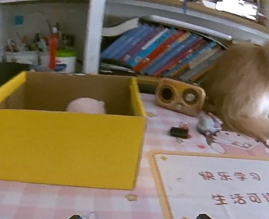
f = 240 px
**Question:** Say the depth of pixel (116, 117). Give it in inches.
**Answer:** It's roughly 11.5 inches from the lens.

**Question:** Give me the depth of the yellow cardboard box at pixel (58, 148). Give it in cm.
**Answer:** Roughly 29.9 centimeters from the viewpoint.

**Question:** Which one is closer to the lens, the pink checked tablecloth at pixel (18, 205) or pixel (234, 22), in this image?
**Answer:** It looks like the pink checked tablecloth at pixel (18, 205) is nearer.

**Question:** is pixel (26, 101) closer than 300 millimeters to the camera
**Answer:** no

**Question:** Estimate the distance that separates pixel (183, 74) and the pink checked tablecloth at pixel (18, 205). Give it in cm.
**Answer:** approx 74.8 centimeters

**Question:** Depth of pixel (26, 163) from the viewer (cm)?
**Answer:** It's roughly 30.2 centimeters from the lens.

